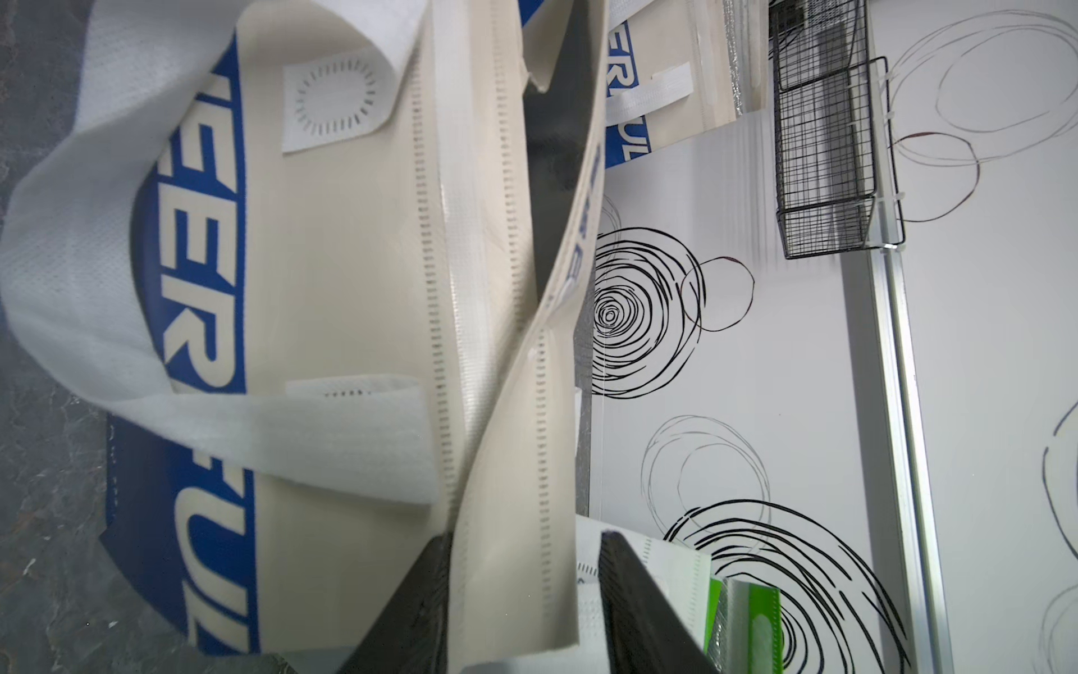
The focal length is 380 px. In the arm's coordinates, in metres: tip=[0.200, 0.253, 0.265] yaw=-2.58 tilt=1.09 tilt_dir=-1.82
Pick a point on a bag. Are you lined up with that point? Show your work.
Bag: at (334, 256)
Going straight down, the gripper lands at: (530, 550)
Error right in the picture ≈ -0.039 m
Error up in the picture ≈ 0.068 m
Picture right, in the arm's axes = (cos(yaw), sin(yaw)) = (cos(-2.58), sin(-2.58)) = (-0.846, -0.533)
Picture up, in the arm's axes = (-sin(yaw), cos(yaw)) = (0.533, -0.846)
Move = error right × picture right + error up × picture up = -0.039 × (-0.846, -0.533) + 0.068 × (0.533, -0.846) = (0.069, -0.037) m
New position = tip + move = (0.200, 0.253) + (0.069, -0.037) = (0.269, 0.216) m
Distance to move = √(0.069² + (-0.037)²) = 0.078 m
Lined up (within 0.02 m)? 0.078 ≥ 0.02, so no
